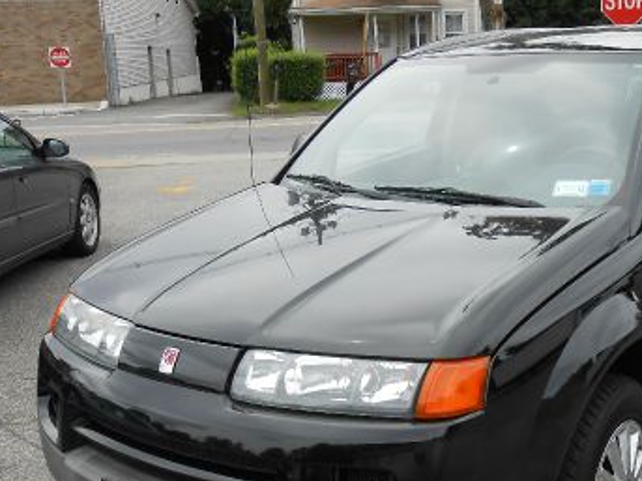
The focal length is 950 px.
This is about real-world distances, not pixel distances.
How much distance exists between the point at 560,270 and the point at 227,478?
1088mm

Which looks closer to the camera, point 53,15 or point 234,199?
point 234,199

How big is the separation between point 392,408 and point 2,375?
12.1 feet

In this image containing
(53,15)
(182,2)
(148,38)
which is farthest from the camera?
(182,2)

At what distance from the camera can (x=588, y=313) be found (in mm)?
2642

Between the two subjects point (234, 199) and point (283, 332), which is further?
point (234, 199)

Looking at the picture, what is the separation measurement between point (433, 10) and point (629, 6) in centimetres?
2212

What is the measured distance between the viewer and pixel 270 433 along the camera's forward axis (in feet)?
7.81

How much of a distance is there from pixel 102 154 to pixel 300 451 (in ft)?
52.0

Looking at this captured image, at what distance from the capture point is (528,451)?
7.92 ft

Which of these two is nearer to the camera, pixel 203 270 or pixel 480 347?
pixel 480 347

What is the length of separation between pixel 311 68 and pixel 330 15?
11586 mm

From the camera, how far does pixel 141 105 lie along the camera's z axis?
3657 centimetres

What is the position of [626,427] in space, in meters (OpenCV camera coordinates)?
(0.94, 0.58, 2.81)

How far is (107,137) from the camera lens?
21.2 m

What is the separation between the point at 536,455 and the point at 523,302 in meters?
0.41

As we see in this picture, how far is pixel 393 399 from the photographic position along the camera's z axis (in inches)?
91.8

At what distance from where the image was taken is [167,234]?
3.49m

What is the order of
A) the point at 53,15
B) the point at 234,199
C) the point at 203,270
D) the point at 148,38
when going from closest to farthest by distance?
the point at 203,270
the point at 234,199
the point at 53,15
the point at 148,38

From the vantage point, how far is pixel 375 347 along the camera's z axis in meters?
2.39

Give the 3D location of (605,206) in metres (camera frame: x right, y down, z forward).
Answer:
(0.94, -0.11, 3.08)

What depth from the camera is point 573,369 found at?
2.52m

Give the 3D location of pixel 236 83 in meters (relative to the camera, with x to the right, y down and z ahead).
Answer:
(-2.78, -5.27, 32.78)
